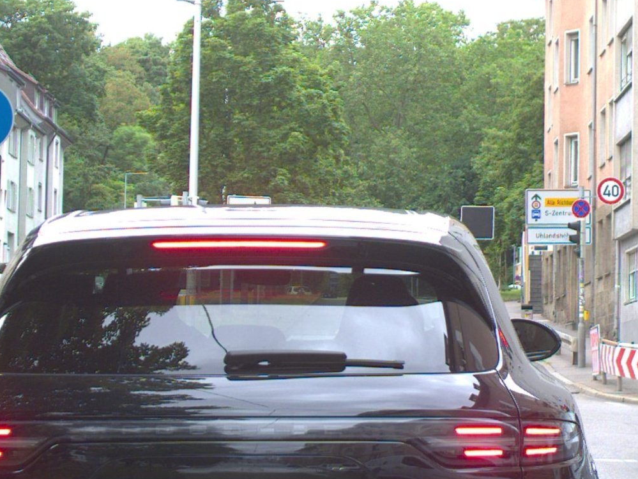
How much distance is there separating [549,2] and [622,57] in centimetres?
2311

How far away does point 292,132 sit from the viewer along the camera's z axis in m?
62.5

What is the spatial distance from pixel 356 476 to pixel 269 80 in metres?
57.3

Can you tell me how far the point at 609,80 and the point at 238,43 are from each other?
415 inches

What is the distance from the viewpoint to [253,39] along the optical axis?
61.9m

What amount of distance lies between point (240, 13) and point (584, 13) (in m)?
10.3

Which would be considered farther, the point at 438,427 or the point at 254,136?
the point at 254,136

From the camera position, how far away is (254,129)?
62852 millimetres

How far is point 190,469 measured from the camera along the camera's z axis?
514cm

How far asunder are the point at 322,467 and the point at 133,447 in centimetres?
46

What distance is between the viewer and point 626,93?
54380 millimetres

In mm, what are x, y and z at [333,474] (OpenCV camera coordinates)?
(34, 554, 5176)

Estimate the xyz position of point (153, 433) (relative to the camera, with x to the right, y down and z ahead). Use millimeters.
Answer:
(-397, 462, 5261)

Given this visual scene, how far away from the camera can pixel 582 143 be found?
212 feet

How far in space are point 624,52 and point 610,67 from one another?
4650 mm

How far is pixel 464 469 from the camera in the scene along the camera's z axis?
205 inches

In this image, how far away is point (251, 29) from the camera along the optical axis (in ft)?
203

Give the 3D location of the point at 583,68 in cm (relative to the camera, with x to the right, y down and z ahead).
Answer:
(785, -505, 6492)

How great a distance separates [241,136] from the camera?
6108 cm
